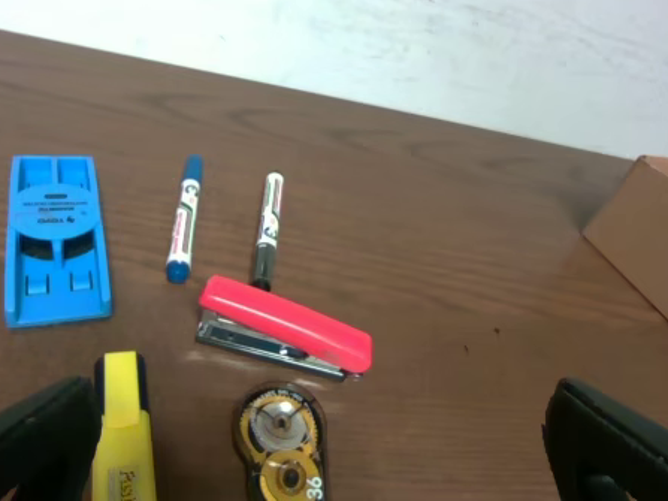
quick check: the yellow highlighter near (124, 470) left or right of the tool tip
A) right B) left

B

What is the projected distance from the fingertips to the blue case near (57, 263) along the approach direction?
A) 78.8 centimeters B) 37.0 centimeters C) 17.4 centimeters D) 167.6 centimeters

C

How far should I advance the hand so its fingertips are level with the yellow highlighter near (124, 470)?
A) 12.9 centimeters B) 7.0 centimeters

B

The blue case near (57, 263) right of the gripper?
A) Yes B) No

B

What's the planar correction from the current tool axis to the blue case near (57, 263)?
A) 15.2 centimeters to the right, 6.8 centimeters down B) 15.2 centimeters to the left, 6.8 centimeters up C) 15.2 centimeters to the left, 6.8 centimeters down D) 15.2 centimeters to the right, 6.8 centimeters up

C

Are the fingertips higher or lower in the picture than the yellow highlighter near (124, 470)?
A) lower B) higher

B

